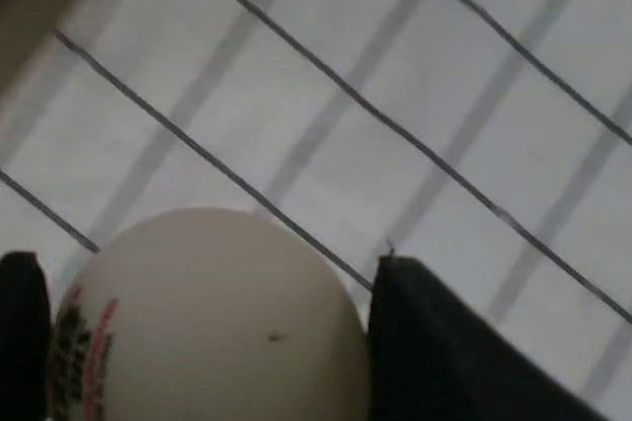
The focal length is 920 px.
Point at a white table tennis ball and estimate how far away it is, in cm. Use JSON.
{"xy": [210, 349], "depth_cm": 9.8}
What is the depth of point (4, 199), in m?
0.294
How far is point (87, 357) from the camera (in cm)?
10.2
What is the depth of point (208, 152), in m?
0.299
